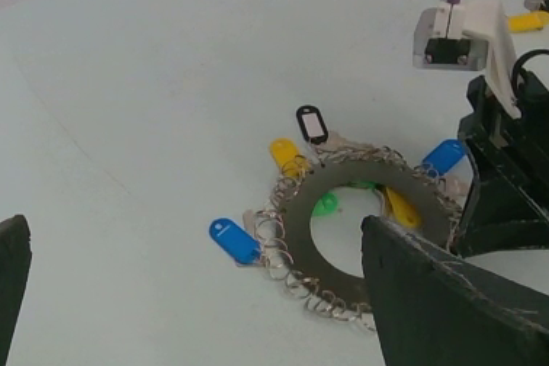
If we want the yellow key seen at column 400, row 205 and the blue-tagged key seen at column 238, row 244 less likely to touch, which way should the blue-tagged key seen at column 238, row 244 be nudged sideways in the picture, right or left?
Answer: Left
If someone blew on the yellow key seen at column 400, row 205 from the side facing away from the middle of the photo, which way would it drift in the image, left or right?
Answer: Left
